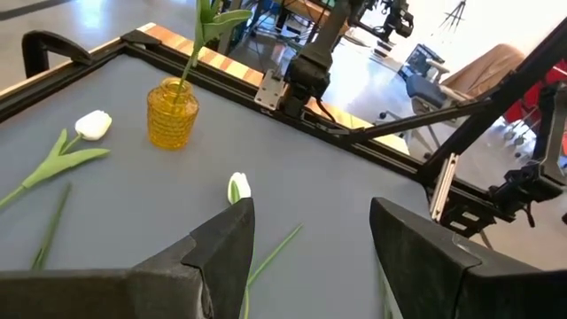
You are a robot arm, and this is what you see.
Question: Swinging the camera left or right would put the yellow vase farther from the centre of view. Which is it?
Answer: right

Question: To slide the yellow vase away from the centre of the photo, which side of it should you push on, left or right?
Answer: right

